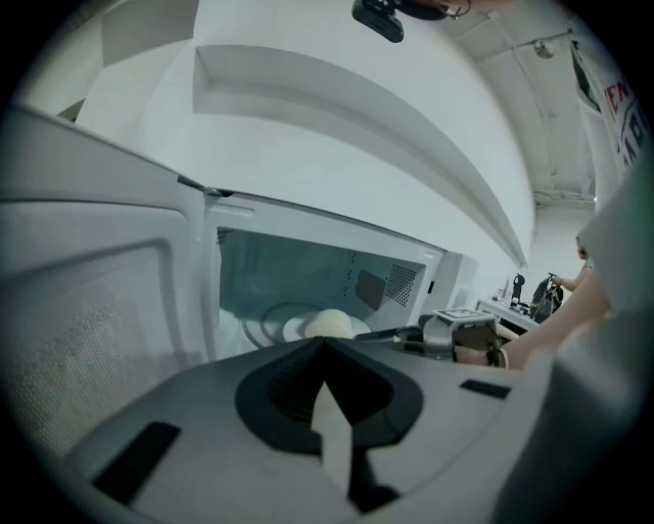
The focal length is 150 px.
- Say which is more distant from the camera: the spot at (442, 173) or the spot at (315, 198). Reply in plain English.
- That's the spot at (442, 173).
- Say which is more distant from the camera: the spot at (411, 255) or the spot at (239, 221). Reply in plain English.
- That's the spot at (411, 255).
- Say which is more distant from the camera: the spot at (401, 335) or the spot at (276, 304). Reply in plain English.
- That's the spot at (276, 304).
